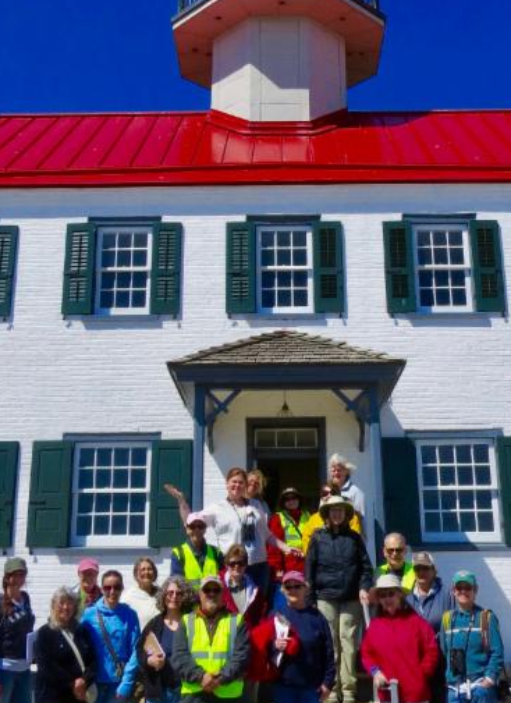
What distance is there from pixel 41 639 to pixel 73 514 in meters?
5.18

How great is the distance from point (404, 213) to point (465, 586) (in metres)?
7.24

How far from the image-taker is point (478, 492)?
35.5 feet

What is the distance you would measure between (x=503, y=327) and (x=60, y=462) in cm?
656

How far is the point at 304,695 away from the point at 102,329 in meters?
6.75

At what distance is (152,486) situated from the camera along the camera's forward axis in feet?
35.2

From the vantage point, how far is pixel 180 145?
45.2 ft

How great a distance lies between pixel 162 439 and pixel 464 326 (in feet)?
15.2

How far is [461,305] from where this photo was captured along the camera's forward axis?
11.7 metres

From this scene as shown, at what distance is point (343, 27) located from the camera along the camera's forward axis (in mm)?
16372

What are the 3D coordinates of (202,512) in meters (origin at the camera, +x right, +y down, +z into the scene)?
(-0.48, 1.47, 7.20)

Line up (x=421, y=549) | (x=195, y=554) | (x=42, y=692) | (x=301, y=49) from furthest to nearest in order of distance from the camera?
(x=301, y=49) > (x=421, y=549) > (x=195, y=554) > (x=42, y=692)

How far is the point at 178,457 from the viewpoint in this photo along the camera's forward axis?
10.8 m

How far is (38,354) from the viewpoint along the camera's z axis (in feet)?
37.2

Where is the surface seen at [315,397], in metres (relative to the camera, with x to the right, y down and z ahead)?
(0.84, 0.64, 11.02)

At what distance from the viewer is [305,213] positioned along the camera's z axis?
471 inches

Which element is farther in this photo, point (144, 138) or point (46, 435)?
point (144, 138)

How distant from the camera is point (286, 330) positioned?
37.1 feet

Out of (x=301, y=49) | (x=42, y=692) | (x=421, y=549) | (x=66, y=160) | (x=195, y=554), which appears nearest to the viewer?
(x=42, y=692)

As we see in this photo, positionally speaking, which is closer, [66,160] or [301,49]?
[66,160]

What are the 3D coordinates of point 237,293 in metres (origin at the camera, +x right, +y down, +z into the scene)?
(-0.27, -0.86, 11.54)

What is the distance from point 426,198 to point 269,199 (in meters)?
2.42

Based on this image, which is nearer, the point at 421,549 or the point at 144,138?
the point at 421,549
